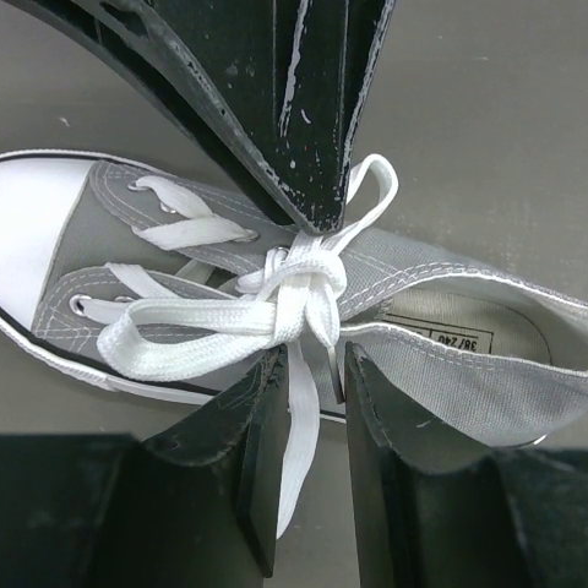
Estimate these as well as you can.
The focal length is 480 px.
If the shoe and the knot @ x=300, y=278 were packed in a box in reverse order from how the photo shows them, which side would the shoe be on, left or right?
right
After a quarter turn to the right, which edge would the shoe be closer to, the top or bottom?
top
